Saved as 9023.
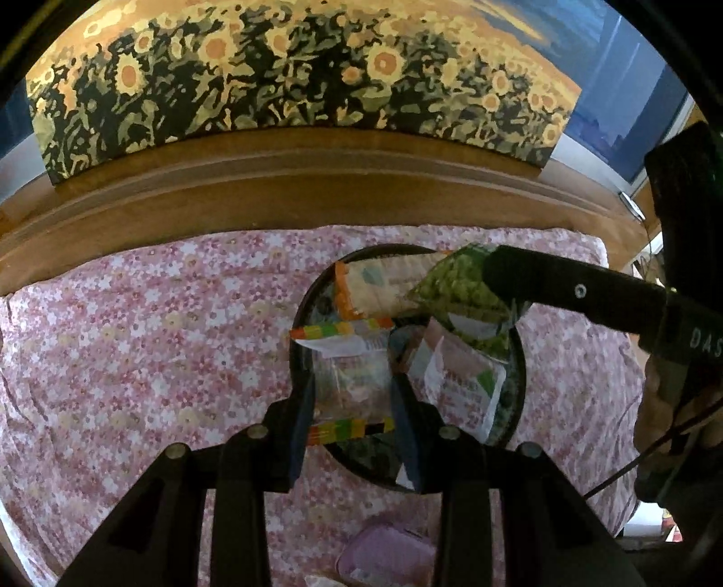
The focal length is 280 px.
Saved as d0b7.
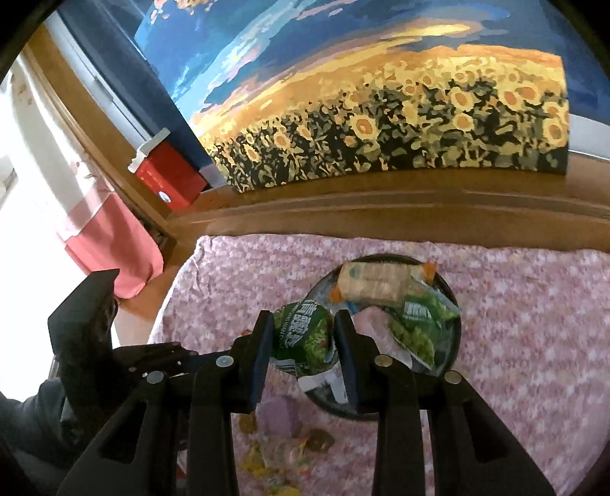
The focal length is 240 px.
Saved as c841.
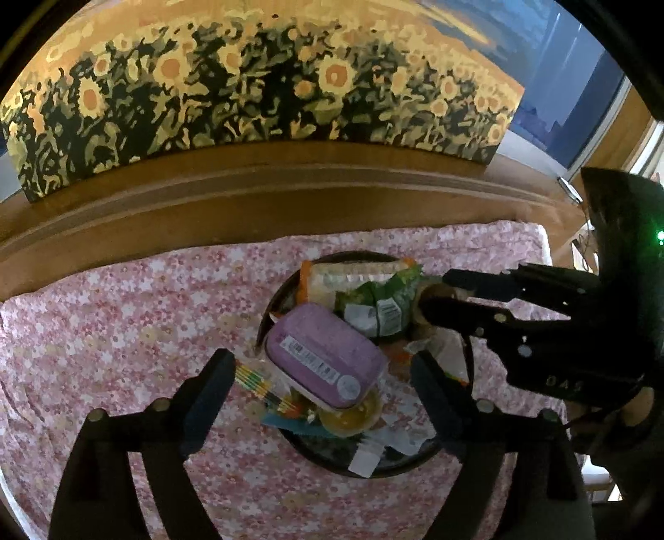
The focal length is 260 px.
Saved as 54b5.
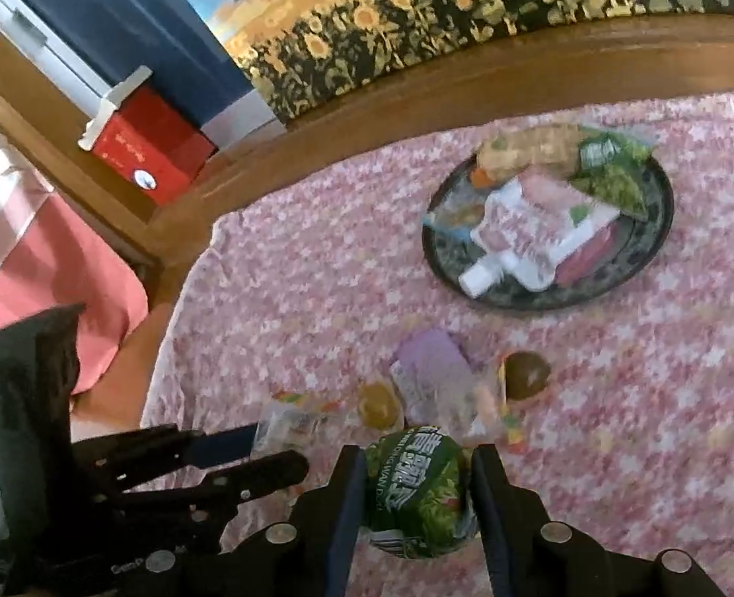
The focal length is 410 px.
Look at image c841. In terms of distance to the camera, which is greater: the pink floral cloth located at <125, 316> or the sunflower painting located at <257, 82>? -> pink floral cloth
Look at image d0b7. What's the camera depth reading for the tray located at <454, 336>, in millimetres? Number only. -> 168
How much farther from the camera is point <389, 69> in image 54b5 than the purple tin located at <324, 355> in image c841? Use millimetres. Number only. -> 237
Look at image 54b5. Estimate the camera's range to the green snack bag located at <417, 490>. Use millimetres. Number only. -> 100
